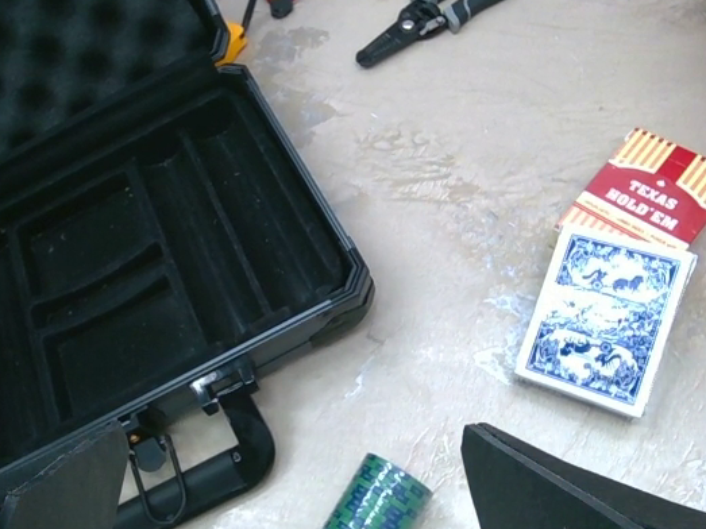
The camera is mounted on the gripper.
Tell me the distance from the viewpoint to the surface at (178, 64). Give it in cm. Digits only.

41.7

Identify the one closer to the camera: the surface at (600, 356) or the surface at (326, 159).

surface at (600, 356)

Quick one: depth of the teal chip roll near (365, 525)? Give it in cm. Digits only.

28.1

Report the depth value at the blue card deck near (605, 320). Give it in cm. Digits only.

31.9

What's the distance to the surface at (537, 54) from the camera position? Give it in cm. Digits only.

45.0

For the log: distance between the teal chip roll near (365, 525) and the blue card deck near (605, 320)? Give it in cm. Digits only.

16.4

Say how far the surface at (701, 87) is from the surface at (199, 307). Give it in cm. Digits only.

36.4

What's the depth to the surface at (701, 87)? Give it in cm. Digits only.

41.4

